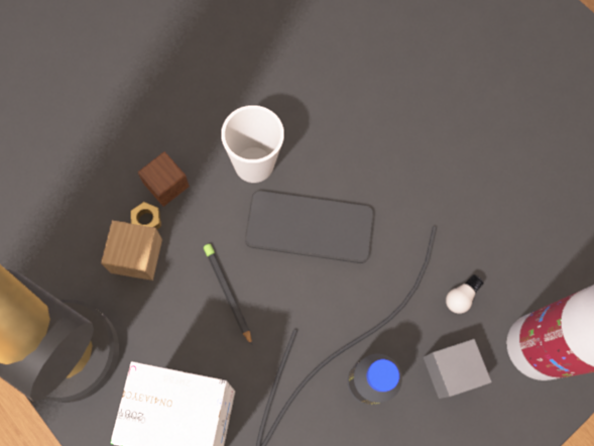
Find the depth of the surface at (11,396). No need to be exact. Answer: 158 cm.
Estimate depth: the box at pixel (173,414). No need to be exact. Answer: 58 cm.
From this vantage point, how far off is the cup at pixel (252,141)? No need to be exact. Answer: 82 cm.
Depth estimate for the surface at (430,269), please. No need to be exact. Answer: 80 cm.
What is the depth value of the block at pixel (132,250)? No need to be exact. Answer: 74 cm.
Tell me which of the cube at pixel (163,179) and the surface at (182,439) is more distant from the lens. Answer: The cube at pixel (163,179).
